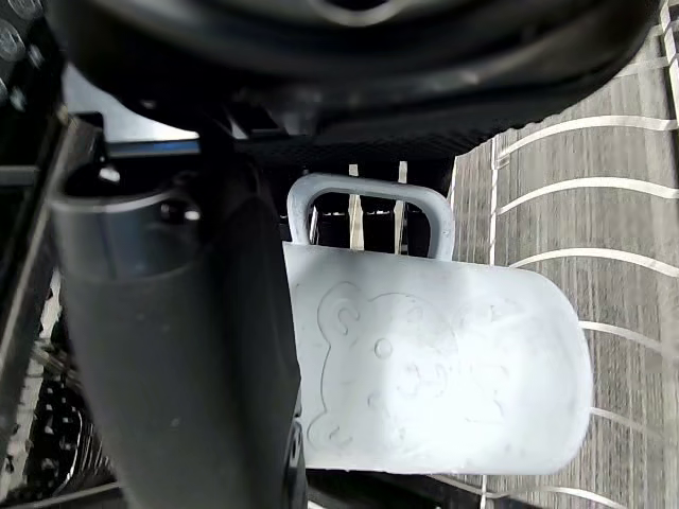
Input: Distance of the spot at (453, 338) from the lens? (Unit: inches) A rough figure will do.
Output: 4
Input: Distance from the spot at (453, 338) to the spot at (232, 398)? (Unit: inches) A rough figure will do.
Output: 3
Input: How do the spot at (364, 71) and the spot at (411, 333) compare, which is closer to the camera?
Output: spot at (364, 71)
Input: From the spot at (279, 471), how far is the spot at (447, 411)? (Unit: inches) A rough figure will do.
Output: 2
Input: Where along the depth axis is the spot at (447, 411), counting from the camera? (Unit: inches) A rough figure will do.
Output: 4
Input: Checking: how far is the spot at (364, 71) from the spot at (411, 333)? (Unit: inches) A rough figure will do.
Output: 3
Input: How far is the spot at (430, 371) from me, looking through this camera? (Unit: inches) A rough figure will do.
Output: 4
